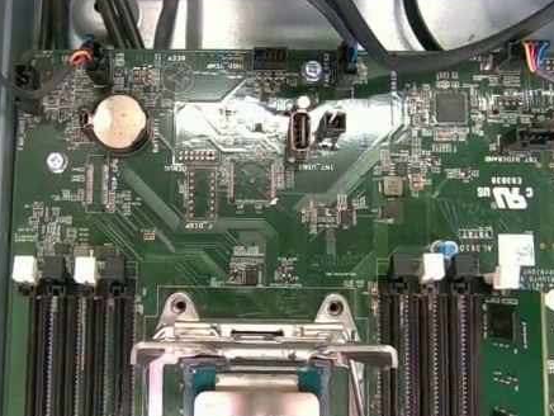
Estimate depth: the spot at pixel (x=90, y=166).
Approximately 18.2 cm.
How much distance lies between the spot at pixel (x=75, y=198) and the spot at pixel (x=90, y=166), point to point?
About 1.3 cm, straight-line.
Give the depth of the spot at pixel (x=434, y=225) relative to the camera.
Its depth is about 18.9 cm.
distance from camera to the spot at pixel (x=355, y=203)?
Roughly 18.8 cm.
What's the distance to the spot at pixel (x=75, y=198) from the camera position?
Roughly 18.0 cm from the viewpoint.
need distance the spot at pixel (x=472, y=122) to the spot at pixel (x=355, y=203)
It's about 5.4 cm.
